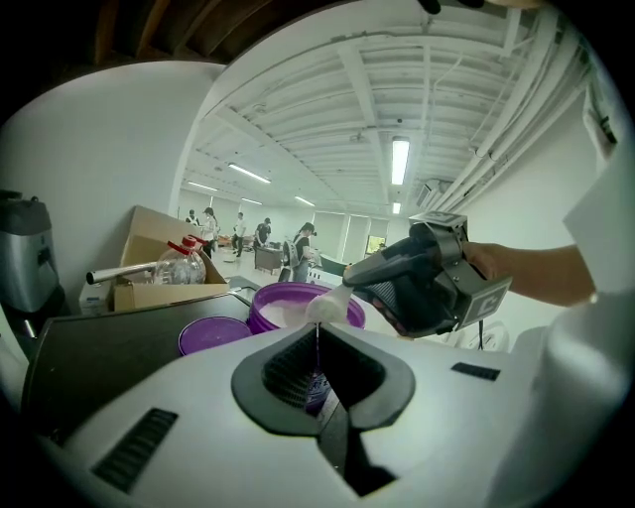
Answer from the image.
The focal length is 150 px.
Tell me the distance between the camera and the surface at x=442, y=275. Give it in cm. approx. 13 cm
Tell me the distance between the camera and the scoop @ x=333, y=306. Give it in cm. approx. 16 cm
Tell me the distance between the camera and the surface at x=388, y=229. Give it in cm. approx. 451 cm
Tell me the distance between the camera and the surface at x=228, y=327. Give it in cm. approx. 30 cm
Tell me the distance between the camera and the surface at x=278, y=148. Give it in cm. approx. 233 cm
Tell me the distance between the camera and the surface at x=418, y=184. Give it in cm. approx. 267 cm
